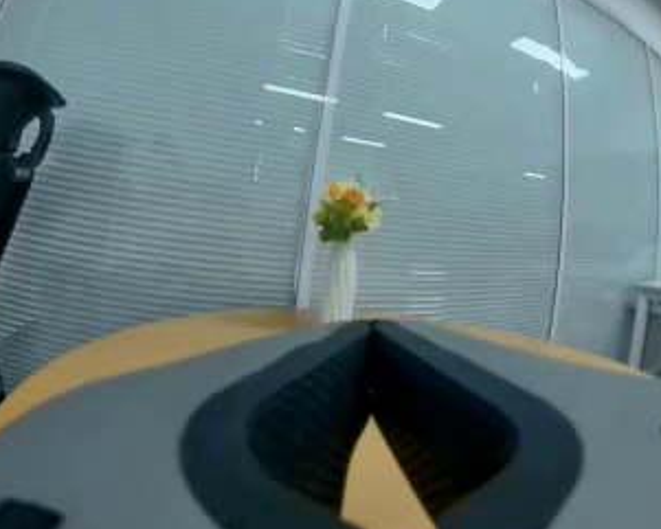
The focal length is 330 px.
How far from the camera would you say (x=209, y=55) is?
0.76m

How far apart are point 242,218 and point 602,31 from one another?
80.18 inches

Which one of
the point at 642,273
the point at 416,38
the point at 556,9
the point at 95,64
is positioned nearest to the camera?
the point at 95,64

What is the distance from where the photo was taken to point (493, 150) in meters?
1.04

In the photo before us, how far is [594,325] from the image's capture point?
1.38 meters

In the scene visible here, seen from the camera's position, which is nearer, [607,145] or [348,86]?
[348,86]

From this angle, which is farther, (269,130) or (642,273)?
(642,273)

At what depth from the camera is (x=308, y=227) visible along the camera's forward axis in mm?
920

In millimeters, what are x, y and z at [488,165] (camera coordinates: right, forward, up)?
(557, 1045, 327)

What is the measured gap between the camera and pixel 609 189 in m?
1.27

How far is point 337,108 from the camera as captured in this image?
0.87m

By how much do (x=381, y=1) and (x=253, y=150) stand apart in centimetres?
65.2

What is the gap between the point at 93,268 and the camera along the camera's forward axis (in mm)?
804

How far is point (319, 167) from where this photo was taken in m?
0.90

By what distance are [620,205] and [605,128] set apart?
0.41 metres

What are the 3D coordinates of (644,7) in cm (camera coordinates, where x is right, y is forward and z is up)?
(224.1, 124.3, 164.8)

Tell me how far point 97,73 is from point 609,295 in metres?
2.24

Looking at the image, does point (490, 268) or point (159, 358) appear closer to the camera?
point (159, 358)

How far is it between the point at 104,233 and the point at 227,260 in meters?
0.33

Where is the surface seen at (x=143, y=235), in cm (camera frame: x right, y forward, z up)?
(-48.3, 82.2, 5.4)

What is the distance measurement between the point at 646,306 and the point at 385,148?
173.0 centimetres

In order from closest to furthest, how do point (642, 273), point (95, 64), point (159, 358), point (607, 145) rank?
point (159, 358), point (95, 64), point (607, 145), point (642, 273)

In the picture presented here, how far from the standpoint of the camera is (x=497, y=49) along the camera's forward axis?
97.2cm
